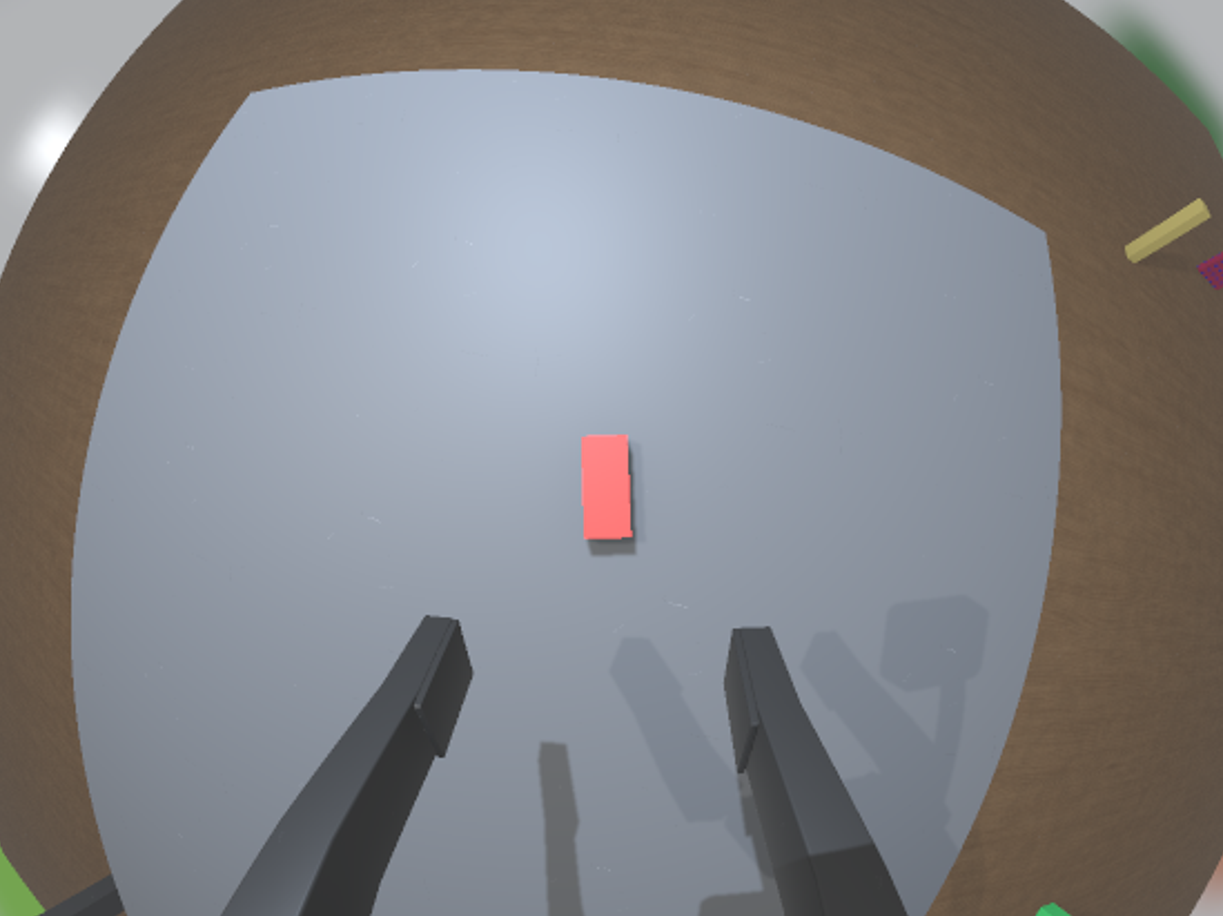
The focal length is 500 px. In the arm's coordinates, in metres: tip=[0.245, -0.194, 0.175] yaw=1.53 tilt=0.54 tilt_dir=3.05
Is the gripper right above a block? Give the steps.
Block: pixel (604, 486)
Where the gripper would land: (607, 606)
Offset right in the picture ≈ -0.001 m
Offset up in the picture ≈ 0.055 m
Picture right, in the arm's axes = (cos(yaw), sin(yaw)) = (cos(1.53), sin(1.53)) = (0.041, 0.999)
Picture up, in the arm's axes = (-sin(yaw), cos(yaw)) = (-0.999, 0.041)
Move = offset right × picture right + offset up × picture up = -0.001 × (0.041, 0.999) + 0.055 × (-0.999, 0.041) = (-0.055, 0.001) m
Target = tip + move = (0.245, -0.194) + (-0.055, 0.001) = (0.190, -0.193) m
Distance to move = √((-0.055)² + 0.001²) = 0.055 m
Lined up (within 0.02 m)? 0.055 ≥ 0.02, so no
